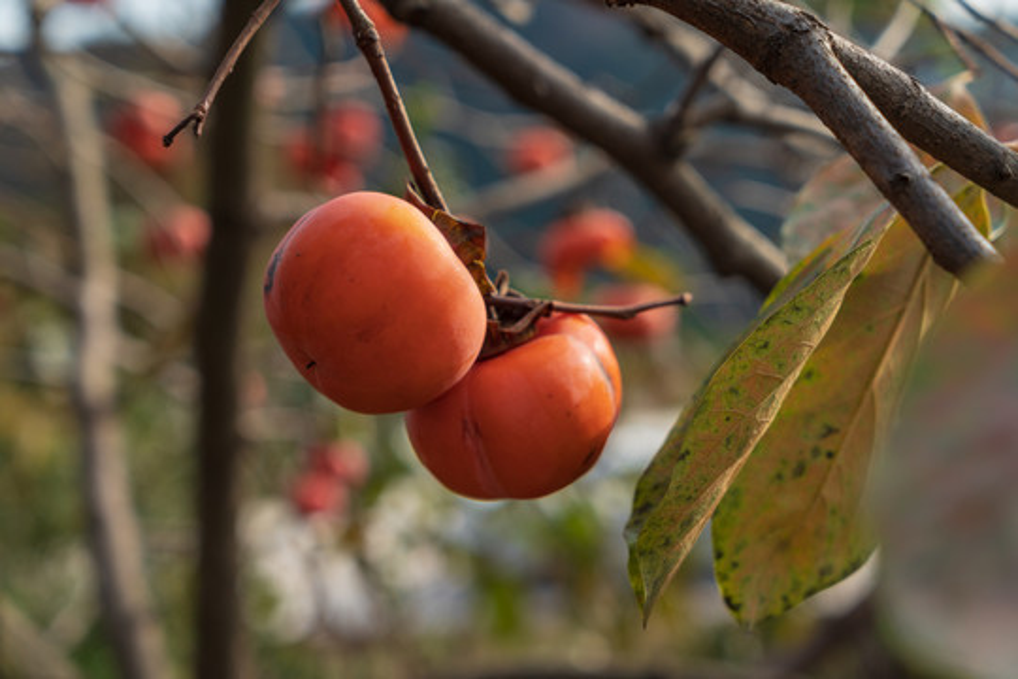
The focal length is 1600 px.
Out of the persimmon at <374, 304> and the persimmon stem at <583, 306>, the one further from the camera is the persimmon stem.
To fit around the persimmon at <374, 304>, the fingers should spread 64 mm.
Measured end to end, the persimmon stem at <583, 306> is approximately 64 mm.
